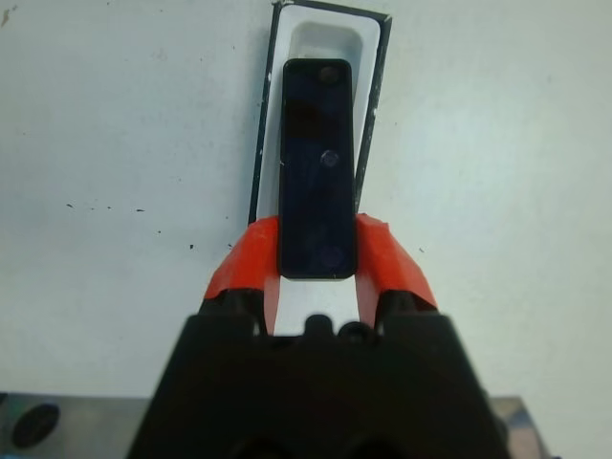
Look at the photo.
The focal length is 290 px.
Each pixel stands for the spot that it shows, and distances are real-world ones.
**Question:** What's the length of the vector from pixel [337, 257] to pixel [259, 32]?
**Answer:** 11.4 centimetres

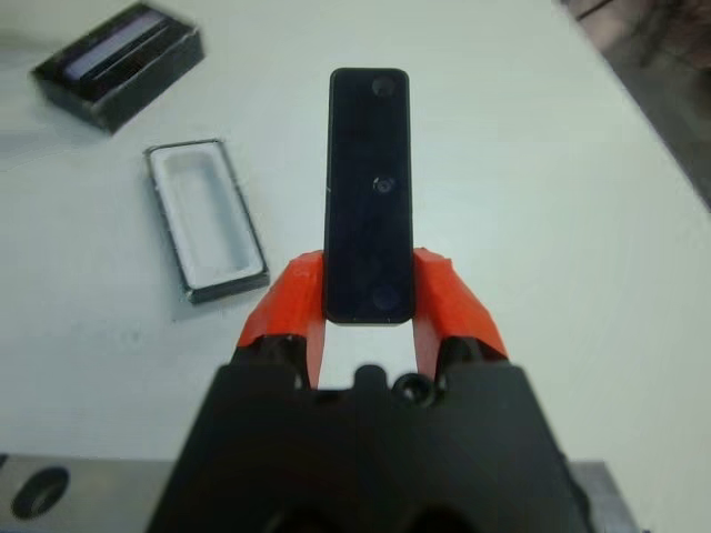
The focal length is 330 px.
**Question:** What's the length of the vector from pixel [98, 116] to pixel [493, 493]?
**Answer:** 28.6 centimetres

